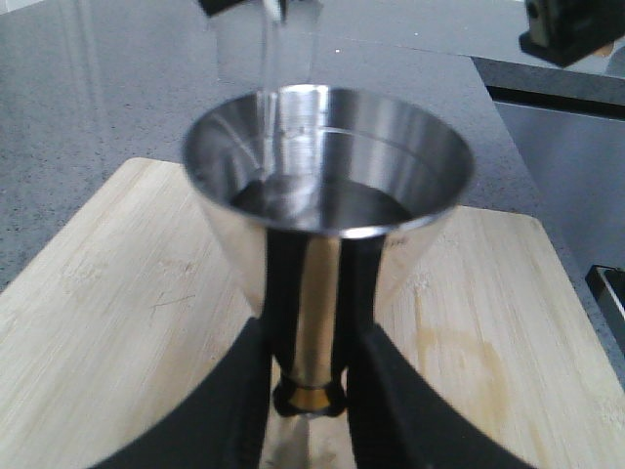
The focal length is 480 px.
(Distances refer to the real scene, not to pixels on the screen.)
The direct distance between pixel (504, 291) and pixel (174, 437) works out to 222 mm.
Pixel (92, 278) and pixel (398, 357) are 181 mm apart.
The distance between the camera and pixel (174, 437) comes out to 67 mm.
